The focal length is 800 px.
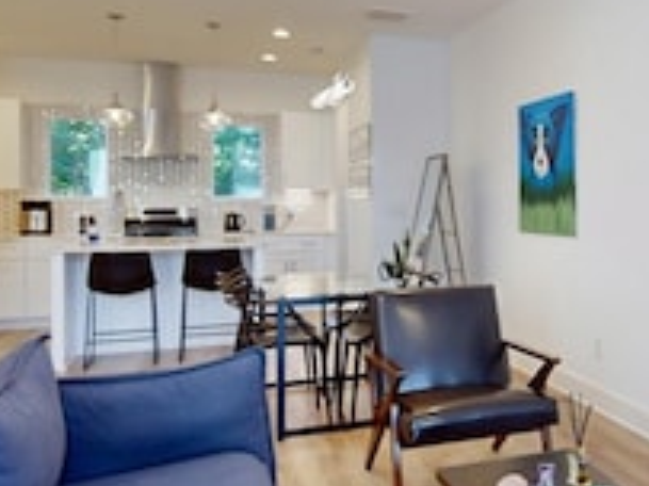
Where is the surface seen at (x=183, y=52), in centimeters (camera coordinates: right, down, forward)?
(-122, -186, 829)

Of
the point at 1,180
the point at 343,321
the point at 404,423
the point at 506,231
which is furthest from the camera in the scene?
the point at 1,180

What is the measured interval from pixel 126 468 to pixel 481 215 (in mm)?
4243

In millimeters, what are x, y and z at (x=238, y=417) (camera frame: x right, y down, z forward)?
(-226, 543, 2741)

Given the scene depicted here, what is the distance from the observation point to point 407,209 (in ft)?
23.1

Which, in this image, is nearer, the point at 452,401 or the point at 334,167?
the point at 452,401

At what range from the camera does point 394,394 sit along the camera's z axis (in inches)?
134

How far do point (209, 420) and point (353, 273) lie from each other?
5130 mm

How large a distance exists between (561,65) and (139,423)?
3322 millimetres

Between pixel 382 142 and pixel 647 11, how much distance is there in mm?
3386

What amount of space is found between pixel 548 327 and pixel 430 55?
295cm

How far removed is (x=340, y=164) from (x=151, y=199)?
2.02 metres

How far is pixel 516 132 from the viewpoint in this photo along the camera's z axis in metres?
5.53

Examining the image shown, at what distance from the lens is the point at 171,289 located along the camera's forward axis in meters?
7.53

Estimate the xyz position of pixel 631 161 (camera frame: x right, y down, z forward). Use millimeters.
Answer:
(1619, -430, 3946)

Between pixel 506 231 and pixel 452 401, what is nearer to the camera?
pixel 452 401

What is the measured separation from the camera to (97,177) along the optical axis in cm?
924

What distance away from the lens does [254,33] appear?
718 cm

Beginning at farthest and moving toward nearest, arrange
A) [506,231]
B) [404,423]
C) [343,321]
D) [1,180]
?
[1,180] > [506,231] > [343,321] > [404,423]

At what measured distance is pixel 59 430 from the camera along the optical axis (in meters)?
2.48

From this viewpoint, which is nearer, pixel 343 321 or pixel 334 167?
pixel 343 321

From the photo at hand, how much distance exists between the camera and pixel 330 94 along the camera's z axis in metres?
5.65

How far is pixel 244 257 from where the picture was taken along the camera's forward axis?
21.9ft
